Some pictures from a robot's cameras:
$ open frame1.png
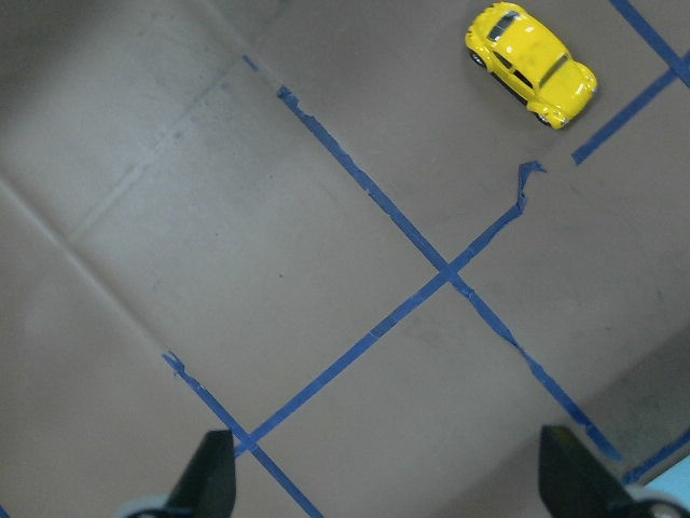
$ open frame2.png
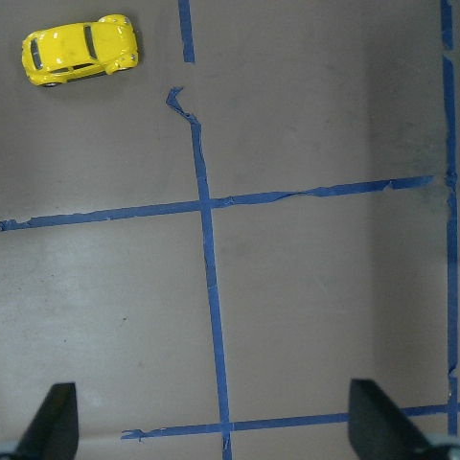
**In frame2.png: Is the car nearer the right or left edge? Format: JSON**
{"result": "left"}

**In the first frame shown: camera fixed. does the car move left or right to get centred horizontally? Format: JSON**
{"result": "left"}

